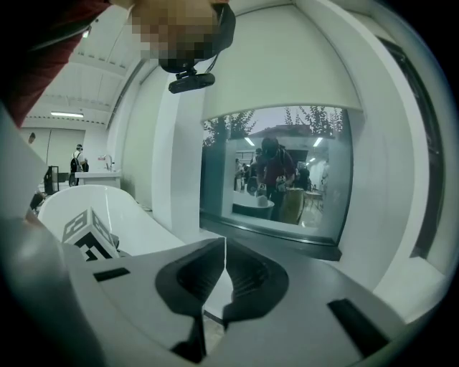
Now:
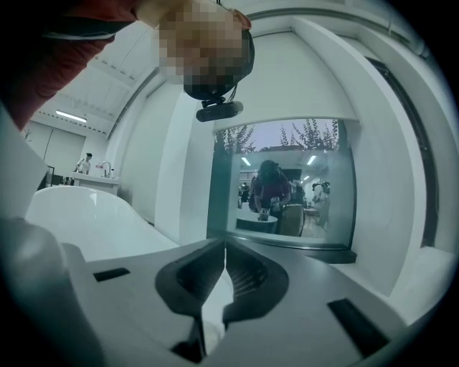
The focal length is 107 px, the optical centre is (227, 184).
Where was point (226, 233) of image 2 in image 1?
[221, 219]
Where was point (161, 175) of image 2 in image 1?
[153, 170]
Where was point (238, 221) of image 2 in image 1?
[234, 206]
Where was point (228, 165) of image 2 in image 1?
[222, 151]
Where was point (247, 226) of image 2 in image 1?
[242, 211]
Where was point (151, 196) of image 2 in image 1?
[151, 186]
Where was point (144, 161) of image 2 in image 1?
[142, 152]
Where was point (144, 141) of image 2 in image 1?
[140, 131]
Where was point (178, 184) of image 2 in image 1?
[167, 179]
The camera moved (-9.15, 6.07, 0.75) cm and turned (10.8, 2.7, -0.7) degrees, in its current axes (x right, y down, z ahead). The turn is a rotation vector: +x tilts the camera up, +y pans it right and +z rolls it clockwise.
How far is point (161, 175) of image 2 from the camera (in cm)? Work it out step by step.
In image 1: (153, 170)
Lens distortion: too large to triangulate
Estimated depth ≈ 50.5 cm
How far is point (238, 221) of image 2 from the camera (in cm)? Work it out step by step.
In image 1: (234, 206)
Lens distortion: small
With the camera's turn undone = (234, 206) rotated by (-10.8, -2.7, 0.7) degrees = (229, 228)
Parallax in x = 229 - 238 = -9 px, too small to triangulate
Estimated depth ≈ 79.1 cm
